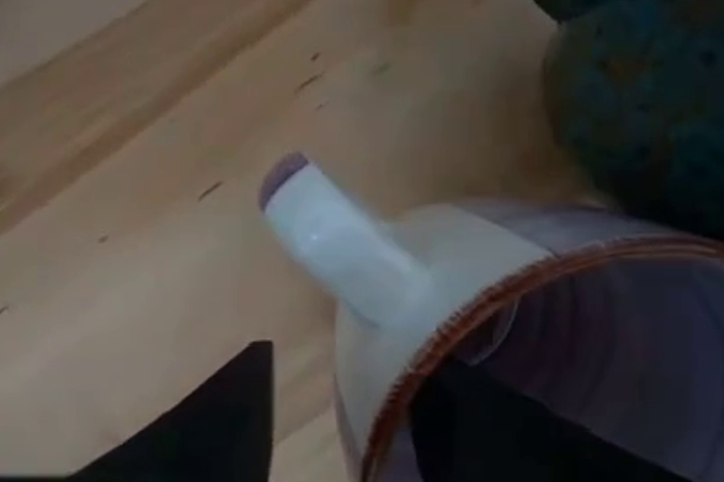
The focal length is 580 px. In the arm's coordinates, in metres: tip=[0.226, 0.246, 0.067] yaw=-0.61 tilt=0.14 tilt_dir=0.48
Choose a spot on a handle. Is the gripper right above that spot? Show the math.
Handle: pixel (335, 239)
Where the gripper would land: (350, 372)
Offset right in the image ≈ -0.004 m
Offset up in the image ≈ 0.027 m
Image right, in the arm's axes = (cos(yaw), sin(yaw)) = (cos(-0.61), sin(-0.61)) = (0.820, -0.573)
Image up, in the arm's axes = (-sin(yaw), cos(yaw)) = (0.573, 0.820)
Move = offset right × image right + offset up × image up = -0.004 × (0.820, -0.573) + 0.027 × (0.573, 0.820) = (0.012, 0.024) m
Target = tip + move = (0.226, 0.246) + (0.012, 0.024) = (0.238, 0.270) m
Distance to move = √(0.012² + 0.024²) = 0.027 m
Lined up (within 0.02 m)? 0.027 ≥ 0.02, so no
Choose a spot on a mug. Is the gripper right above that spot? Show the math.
Mug: pixel (623, 317)
Where the gripper would land: (350, 372)
Offset right in the image ≈ 0.067 m
Offset up in the image ≈ 0.002 m
Image right, in the arm's axes = (cos(yaw), sin(yaw)) = (cos(-0.61), sin(-0.61)) = (0.820, -0.573)
Image up, in the arm's axes = (-sin(yaw), cos(yaw)) = (0.573, 0.820)
Move = offset right × image right + offset up × image up = 0.067 × (0.820, -0.573) + 0.002 × (0.573, 0.820) = (0.056, -0.037) m
Target = tip + move = (0.226, 0.246) + (0.056, -0.037) = (0.282, 0.209) m
Distance to move = √(0.056² + (-0.037)²) = 0.067 m
Lined up (within 0.02 m)? 0.067 ≥ 0.02, so no
